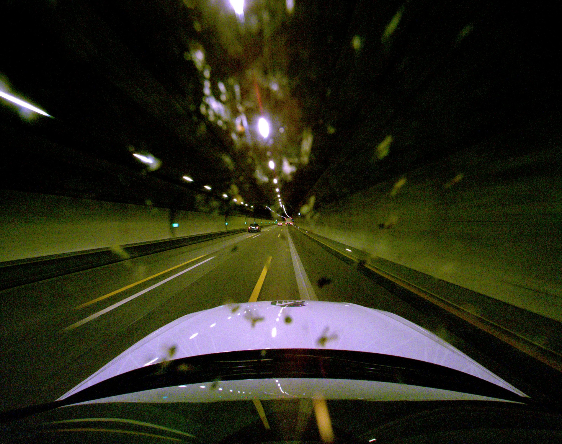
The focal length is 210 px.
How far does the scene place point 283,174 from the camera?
16.0m

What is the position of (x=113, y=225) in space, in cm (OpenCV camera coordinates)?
(-1178, 30, 1440)

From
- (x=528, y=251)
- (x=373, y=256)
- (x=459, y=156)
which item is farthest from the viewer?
(x=373, y=256)

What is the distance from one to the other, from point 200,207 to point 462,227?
28.0m

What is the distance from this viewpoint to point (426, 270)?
5.55 meters

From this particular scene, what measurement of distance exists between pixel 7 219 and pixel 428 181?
16.0 metres

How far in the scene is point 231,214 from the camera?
4472 centimetres

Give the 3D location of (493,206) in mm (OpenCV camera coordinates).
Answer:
(4076, -282, 4108)

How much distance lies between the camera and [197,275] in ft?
20.6

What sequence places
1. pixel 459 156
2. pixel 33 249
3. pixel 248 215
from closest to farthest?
1. pixel 459 156
2. pixel 33 249
3. pixel 248 215

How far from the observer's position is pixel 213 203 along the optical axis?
1239 inches

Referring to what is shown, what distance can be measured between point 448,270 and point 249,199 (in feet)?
98.6

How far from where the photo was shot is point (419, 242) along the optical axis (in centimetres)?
618

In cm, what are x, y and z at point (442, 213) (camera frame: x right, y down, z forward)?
(405, -18, 541)

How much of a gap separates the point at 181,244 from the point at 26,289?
8851mm

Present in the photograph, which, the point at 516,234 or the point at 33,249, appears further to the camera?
the point at 33,249

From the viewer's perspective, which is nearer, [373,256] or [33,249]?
[373,256]

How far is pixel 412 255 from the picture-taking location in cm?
632

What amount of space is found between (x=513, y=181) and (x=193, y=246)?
14855mm

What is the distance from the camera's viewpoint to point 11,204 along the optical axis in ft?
29.4

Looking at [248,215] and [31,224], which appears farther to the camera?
[248,215]

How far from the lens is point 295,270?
6.64 m

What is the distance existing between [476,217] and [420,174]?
6.74ft
